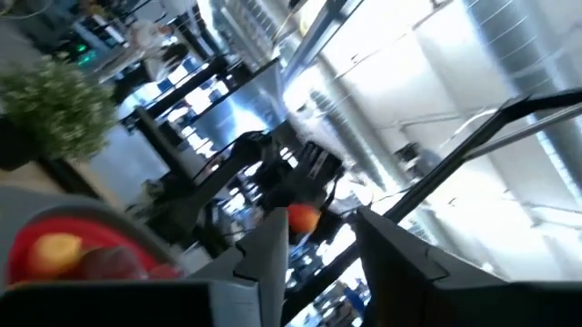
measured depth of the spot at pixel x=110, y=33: 4.325 metres
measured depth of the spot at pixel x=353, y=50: 3.706 metres
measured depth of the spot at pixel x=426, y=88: 3.124 metres
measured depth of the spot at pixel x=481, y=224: 3.751 metres
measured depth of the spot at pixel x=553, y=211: 2.816 metres
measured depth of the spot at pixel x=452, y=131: 3.257 metres
